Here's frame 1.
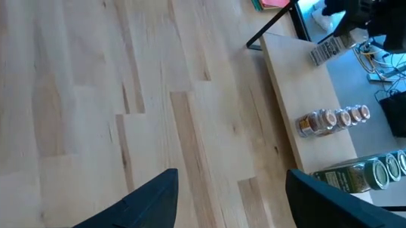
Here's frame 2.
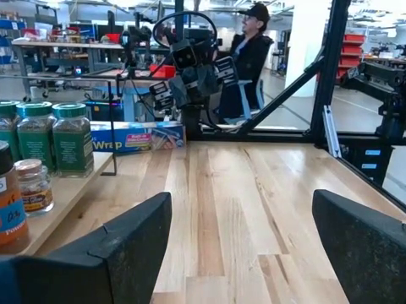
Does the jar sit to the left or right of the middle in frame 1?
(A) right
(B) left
A
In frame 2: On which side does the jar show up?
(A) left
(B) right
A
